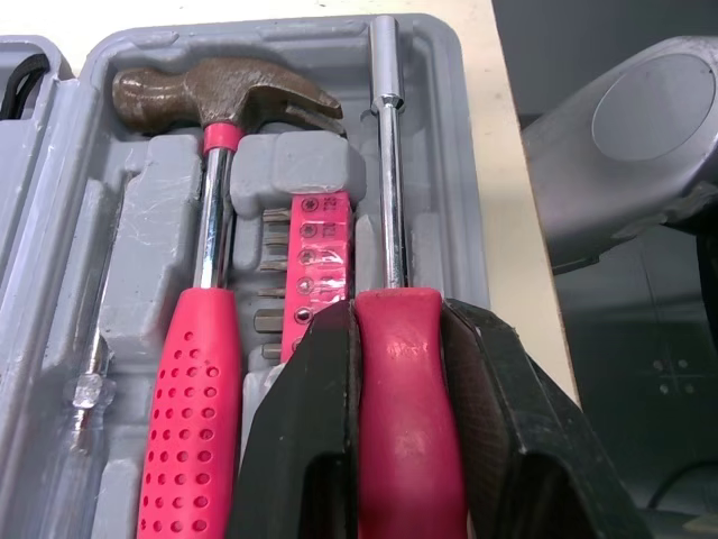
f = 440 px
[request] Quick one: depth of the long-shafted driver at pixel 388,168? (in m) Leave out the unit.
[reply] 0.117
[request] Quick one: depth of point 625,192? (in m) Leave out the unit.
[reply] 0.224
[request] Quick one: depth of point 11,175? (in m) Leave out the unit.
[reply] 0.127
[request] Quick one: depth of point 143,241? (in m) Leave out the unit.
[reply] 0.118
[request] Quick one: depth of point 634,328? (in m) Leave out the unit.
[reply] 0.804
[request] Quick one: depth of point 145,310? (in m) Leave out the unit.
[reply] 0.111
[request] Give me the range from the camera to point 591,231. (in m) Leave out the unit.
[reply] 0.252
